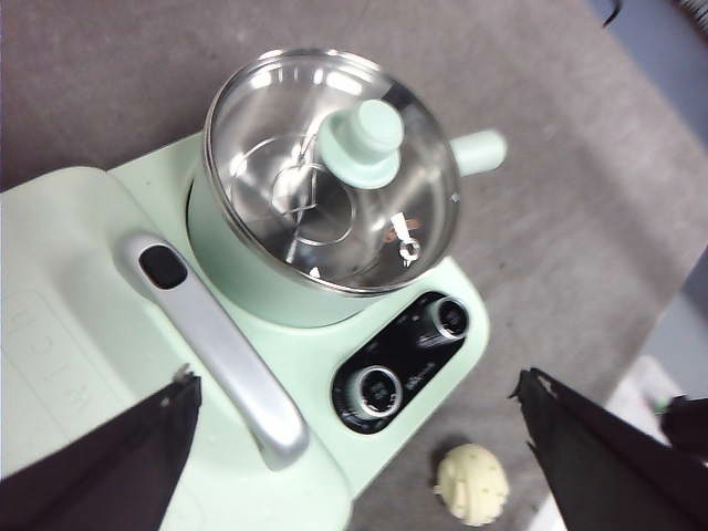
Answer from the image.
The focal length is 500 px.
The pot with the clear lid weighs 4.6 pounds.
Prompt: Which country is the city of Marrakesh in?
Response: Morocco

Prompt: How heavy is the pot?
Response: The pot weighs 4.6 pounds.

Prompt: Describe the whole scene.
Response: A mint green cooking appliance sits on a grey-brown surface, with a lidded pot on one side and a silver handle on the other. A black control panel with two dials is on its edge, and a small pale yellow object lies nearby. Dark gripper fingers show at the bottom corners.

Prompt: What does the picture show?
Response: It shows a mint green electric cooker with a glass-lidded pot, seen from above between dark gripper fingers.

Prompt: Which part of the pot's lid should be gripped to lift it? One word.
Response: Knob

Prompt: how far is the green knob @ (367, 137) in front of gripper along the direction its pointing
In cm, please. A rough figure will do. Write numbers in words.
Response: fifteen centimetres

